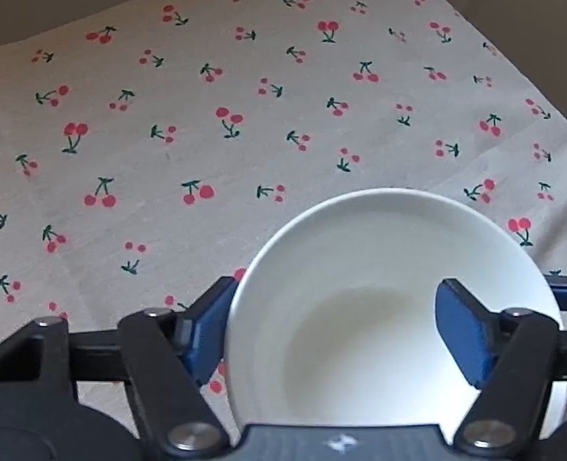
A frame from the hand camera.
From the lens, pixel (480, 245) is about 15.4 cm away.
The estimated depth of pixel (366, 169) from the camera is 22.9 cm.
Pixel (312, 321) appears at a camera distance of 15.3 cm.
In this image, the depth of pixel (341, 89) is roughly 24.9 cm.
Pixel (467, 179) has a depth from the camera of 23.1 cm.
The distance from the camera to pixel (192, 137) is 22.4 cm.
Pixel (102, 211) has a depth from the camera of 20.3 cm.
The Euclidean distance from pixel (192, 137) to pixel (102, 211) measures 5.4 cm.
